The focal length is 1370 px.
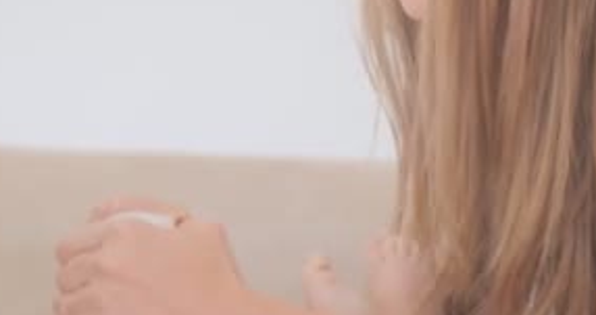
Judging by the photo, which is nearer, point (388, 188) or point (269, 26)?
point (388, 188)

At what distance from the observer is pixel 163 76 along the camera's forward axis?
79.8 inches

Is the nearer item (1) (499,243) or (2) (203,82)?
(1) (499,243)

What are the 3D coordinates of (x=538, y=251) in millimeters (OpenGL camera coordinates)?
(167, -65, -964)

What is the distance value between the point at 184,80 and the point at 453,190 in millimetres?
1032

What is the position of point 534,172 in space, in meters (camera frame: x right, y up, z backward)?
(0.16, -0.01, -0.94)

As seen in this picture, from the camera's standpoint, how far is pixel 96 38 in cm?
200

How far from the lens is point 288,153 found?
81.5 inches

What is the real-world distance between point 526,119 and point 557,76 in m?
0.04

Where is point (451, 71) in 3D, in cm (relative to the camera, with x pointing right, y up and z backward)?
(11, 6, -97)

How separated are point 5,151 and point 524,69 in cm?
91

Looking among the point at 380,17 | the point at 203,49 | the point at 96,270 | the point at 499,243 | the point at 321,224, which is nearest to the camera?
the point at 96,270

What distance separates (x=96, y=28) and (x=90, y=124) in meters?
0.14

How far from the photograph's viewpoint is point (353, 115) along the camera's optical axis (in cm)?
210

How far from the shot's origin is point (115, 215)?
0.90m

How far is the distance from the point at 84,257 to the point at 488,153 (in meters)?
0.33

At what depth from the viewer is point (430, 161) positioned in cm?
111

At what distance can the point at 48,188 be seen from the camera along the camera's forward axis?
1.65m

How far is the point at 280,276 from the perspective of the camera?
167cm

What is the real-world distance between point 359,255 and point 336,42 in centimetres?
49

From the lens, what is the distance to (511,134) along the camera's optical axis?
962 mm

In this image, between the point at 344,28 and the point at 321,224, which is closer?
the point at 321,224

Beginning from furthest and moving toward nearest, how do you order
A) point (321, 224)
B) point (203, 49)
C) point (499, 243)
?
point (203, 49) → point (321, 224) → point (499, 243)
